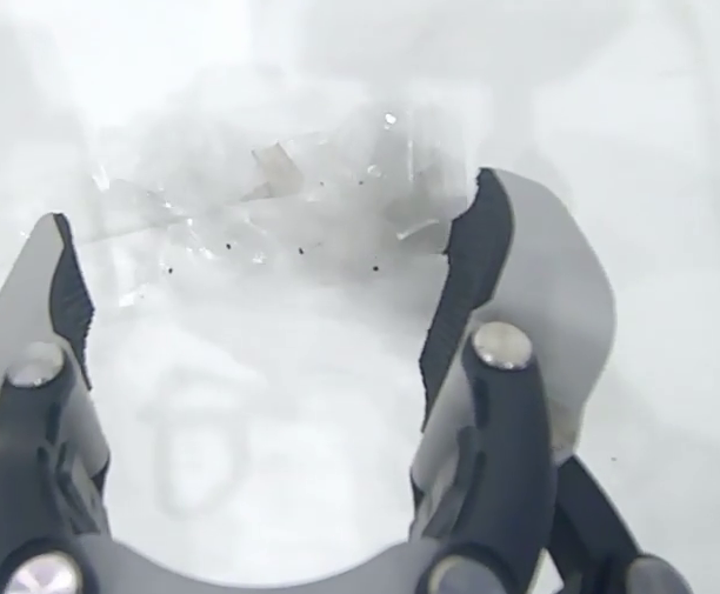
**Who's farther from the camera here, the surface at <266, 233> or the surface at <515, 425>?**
surface at <266, 233>

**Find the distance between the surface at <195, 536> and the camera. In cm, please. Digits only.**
21.4

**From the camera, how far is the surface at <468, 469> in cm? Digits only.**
7.6

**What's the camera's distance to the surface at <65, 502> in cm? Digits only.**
6.9

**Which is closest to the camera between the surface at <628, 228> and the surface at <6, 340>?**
surface at <6, 340>

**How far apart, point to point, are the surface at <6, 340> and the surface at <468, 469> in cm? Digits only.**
7.2

